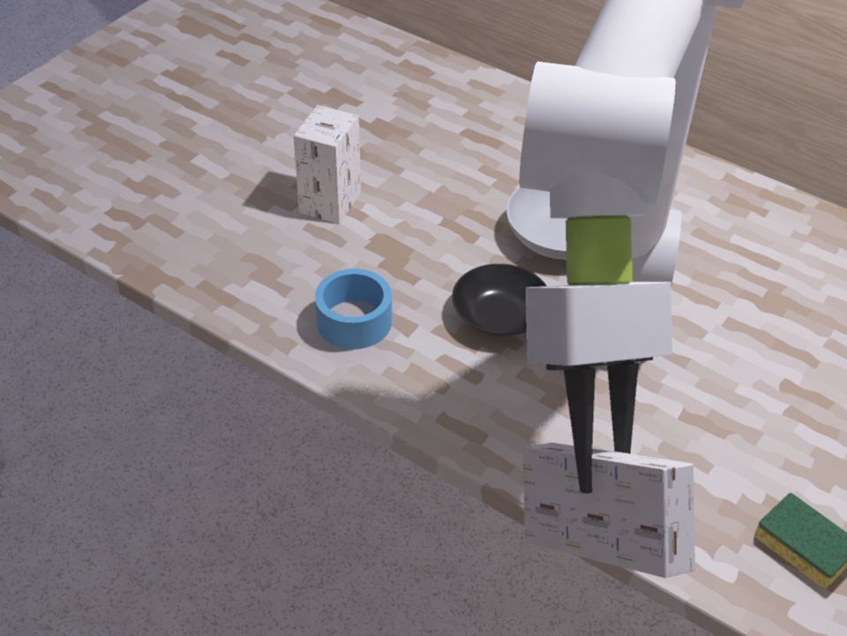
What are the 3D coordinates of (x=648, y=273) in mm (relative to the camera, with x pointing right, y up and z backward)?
(260, 51, -1387)

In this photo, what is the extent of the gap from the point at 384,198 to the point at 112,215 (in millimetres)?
379

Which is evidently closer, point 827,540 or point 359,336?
point 827,540

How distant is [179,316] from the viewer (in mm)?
1537

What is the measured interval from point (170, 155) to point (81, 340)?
98.4cm

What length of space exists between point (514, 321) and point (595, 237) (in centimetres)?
53.7

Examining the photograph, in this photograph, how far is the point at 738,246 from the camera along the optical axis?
1641 mm

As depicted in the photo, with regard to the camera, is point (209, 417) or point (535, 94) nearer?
point (535, 94)

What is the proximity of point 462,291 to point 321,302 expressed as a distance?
18.6 centimetres

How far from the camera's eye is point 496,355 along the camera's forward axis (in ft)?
4.90

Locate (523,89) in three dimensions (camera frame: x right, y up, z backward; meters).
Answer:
(0.158, 0.359, -1.890)

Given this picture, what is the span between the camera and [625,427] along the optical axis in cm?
103.9

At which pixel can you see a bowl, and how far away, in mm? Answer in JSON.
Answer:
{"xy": [495, 298], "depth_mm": 1558}

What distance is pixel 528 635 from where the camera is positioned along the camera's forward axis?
2140mm

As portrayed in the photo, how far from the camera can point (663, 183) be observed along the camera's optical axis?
1.28 meters

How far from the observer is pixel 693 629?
215.3cm

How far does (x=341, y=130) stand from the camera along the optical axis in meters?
1.59

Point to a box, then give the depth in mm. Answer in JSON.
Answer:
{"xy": [327, 163], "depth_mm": 1590}
